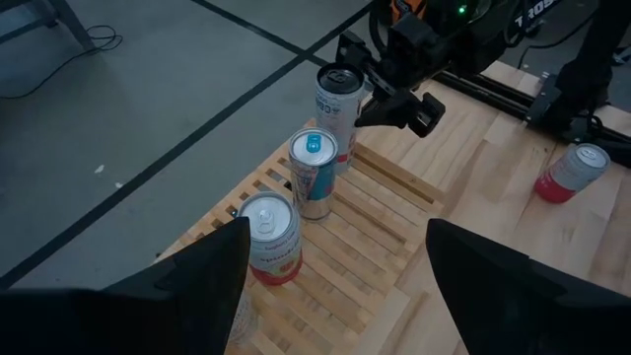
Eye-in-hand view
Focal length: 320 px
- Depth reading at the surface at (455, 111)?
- 78.7 centimetres
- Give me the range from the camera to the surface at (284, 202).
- 31.5 centimetres
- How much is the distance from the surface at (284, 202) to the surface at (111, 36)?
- 269.5 centimetres
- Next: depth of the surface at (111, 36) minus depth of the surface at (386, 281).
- 191.5 centimetres
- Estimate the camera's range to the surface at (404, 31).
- 37.7 centimetres
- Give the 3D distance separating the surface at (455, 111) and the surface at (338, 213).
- 51.6 centimetres
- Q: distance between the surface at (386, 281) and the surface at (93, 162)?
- 185.0 centimetres
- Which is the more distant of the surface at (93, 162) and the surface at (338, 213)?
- The surface at (93, 162)
